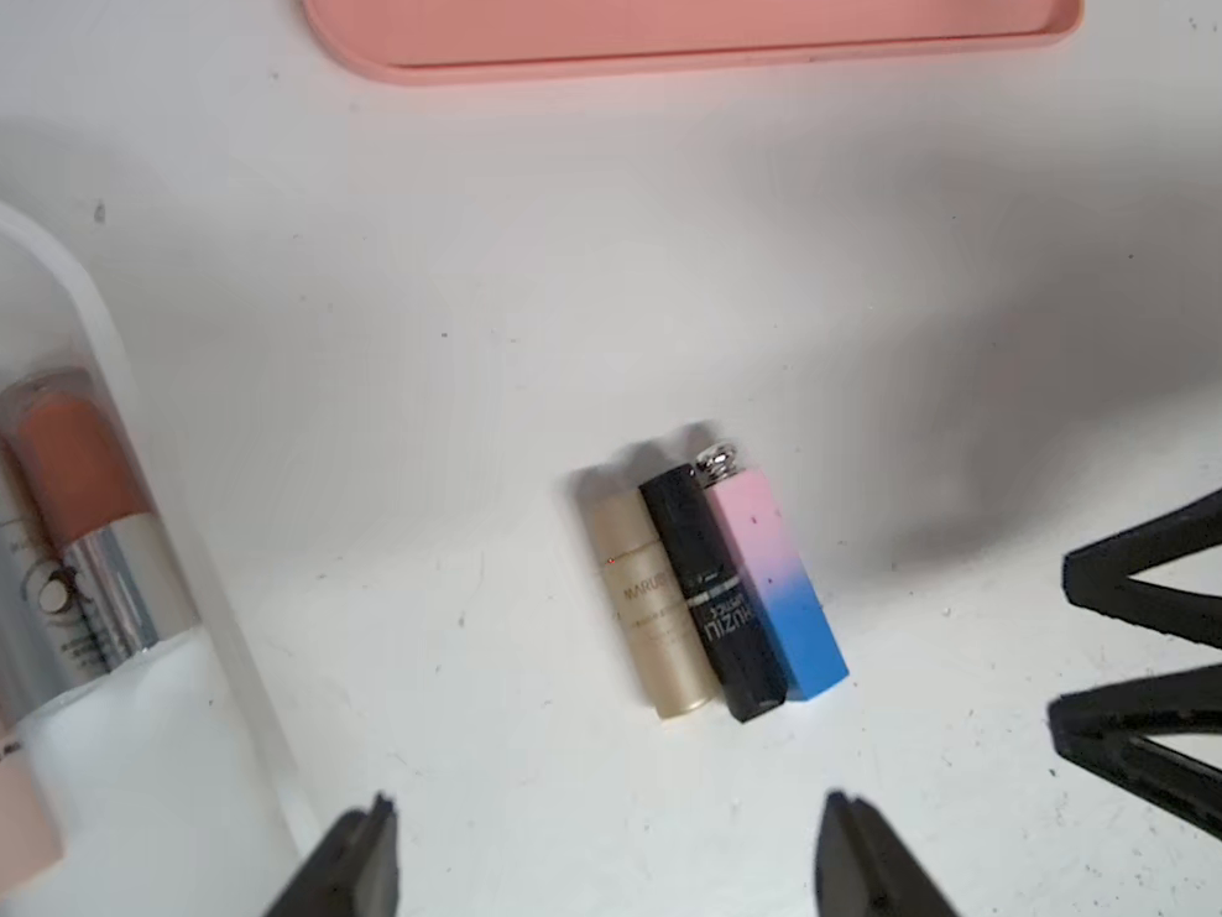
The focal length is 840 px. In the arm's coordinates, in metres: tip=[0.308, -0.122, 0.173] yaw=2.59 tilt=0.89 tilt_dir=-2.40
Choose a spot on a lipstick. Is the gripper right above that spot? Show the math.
Lipstick: at (743, 663)
Going straight down, the gripper lands at: (434, 765)
Error right in the image ≈ 0.091 m
Error up in the image ≈ 0.026 m
Image right, in the arm's axes = (cos(yaw), sin(yaw)) = (cos(2.59), sin(2.59)) = (-0.852, 0.524)
Image up, in the arm's axes = (-sin(yaw), cos(yaw)) = (-0.524, -0.852)
Move = error right * image right + error up * image up = 0.091 * (-0.852, 0.524) + 0.026 * (-0.524, -0.852) = (-0.091, 0.026) m
Goal = tip + move = (0.308, -0.122) + (-0.091, 0.026) = (0.217, -0.096) m
Length of the move = sqrt((-0.091)^2 + 0.026^2) = 0.095 m
Lined up (within 0.02 m)? 0.095 >= 0.02, so no
